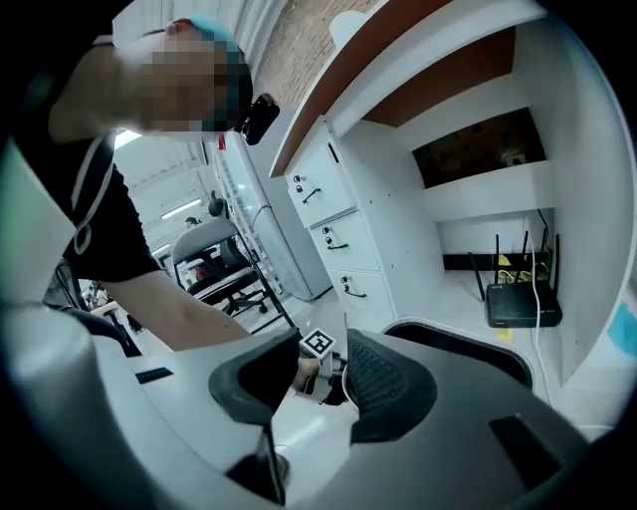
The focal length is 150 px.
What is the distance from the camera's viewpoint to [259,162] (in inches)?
31.65

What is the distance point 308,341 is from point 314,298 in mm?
681

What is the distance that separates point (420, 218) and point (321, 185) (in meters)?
0.394

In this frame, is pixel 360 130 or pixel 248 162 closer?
pixel 360 130

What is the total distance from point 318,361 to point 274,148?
3.719ft

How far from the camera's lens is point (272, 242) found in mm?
989

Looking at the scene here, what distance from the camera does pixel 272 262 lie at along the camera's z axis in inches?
49.41

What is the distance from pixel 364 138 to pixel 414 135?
11.46 inches

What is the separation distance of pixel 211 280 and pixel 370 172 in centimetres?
118.2

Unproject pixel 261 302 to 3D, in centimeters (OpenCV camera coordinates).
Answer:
(-47.5, 37.8, 113.9)

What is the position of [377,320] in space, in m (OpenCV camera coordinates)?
(0.211, 0.237, 0.506)

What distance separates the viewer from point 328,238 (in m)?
0.497

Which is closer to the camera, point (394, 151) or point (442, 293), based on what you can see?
point (394, 151)

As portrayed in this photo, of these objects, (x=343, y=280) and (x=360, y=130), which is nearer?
(x=360, y=130)

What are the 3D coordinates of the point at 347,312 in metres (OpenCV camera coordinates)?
(0.131, 0.267, 0.677)

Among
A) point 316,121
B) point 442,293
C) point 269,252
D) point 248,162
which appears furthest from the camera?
point 269,252

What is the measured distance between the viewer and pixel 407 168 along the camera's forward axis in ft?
1.572

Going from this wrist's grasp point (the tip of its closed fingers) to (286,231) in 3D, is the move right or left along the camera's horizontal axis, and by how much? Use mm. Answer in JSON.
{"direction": "left", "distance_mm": 199}

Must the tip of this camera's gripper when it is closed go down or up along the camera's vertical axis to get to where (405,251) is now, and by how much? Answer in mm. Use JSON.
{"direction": "up", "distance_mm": 66}

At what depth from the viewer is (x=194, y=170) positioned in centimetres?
273.2

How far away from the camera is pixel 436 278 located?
573mm

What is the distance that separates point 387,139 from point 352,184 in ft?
0.983

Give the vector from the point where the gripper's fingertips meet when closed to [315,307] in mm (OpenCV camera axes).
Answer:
(-25, 276, 819)

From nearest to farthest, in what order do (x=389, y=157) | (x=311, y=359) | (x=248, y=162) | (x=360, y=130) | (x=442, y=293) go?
(x=311, y=359) < (x=360, y=130) < (x=389, y=157) < (x=442, y=293) < (x=248, y=162)

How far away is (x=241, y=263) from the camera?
1141mm

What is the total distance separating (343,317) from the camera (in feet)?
2.333

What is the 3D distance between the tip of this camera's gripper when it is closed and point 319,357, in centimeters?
23.7
